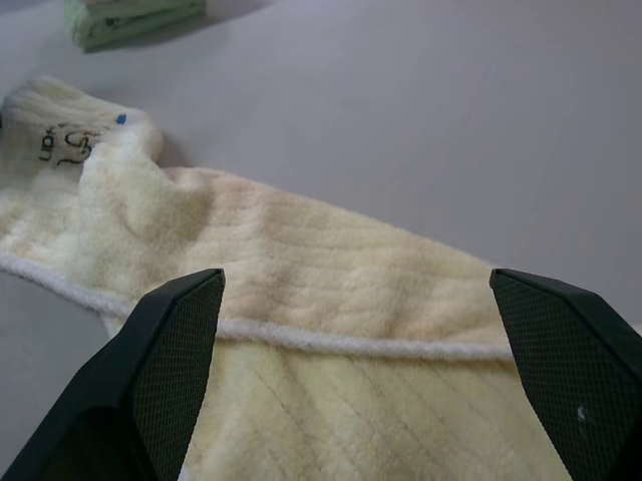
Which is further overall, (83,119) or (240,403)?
(83,119)

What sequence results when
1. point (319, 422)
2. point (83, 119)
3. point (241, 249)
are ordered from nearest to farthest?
point (319, 422) → point (241, 249) → point (83, 119)

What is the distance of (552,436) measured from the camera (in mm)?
77

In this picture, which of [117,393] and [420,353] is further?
[420,353]

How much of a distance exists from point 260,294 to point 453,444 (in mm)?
104

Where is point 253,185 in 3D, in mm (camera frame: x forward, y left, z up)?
(240, 38, 34)

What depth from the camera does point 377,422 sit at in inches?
6.01

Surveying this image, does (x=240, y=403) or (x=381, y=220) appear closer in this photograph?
(x=240, y=403)

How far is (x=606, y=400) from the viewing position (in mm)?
62

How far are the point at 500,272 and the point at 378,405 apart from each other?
83 mm

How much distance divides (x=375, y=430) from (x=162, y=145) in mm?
228

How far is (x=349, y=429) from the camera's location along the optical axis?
0.150 meters

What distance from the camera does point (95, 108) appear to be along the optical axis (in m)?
0.304

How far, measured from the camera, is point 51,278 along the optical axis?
0.704 ft

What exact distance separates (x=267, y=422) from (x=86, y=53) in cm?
44.0

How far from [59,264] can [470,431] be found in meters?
0.224

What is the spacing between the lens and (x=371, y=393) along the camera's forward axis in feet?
0.527

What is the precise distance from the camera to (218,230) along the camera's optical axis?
0.726 feet

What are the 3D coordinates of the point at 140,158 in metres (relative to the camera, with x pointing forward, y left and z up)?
(0.237, 0.106, 0.050)

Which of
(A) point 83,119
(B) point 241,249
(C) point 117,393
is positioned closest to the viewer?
(C) point 117,393

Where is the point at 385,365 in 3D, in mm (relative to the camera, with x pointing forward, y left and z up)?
(168, -29, -53)

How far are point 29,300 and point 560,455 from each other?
0.244 metres

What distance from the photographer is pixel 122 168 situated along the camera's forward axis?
23.3 centimetres
